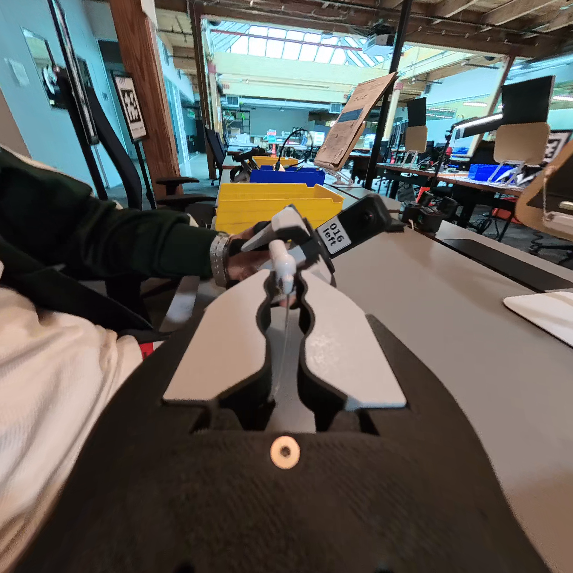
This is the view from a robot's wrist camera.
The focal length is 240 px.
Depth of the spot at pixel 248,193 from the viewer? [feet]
2.2 feet

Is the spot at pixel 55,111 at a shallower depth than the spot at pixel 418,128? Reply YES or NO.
NO

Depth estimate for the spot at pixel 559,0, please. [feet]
14.2 feet

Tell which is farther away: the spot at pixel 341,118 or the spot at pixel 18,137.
The spot at pixel 18,137

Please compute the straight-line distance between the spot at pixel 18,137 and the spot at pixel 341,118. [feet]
12.2 feet

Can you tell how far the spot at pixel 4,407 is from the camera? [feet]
0.5 feet

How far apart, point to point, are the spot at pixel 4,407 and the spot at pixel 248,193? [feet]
2.1 feet

